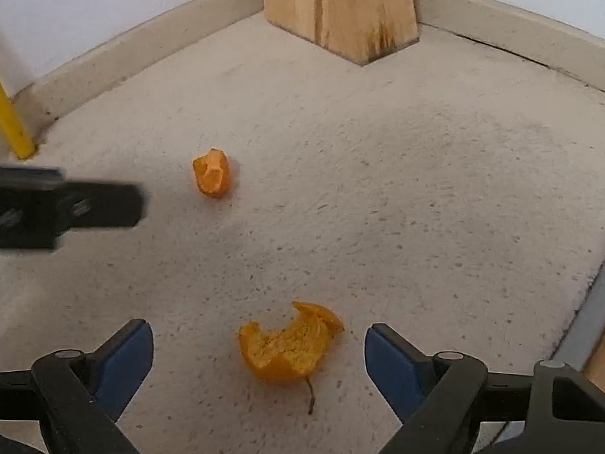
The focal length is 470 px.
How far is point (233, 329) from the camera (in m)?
0.226
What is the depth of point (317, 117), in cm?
33.8
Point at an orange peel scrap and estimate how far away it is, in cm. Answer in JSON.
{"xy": [285, 355], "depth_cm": 19.5}
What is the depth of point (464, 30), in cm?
39.1
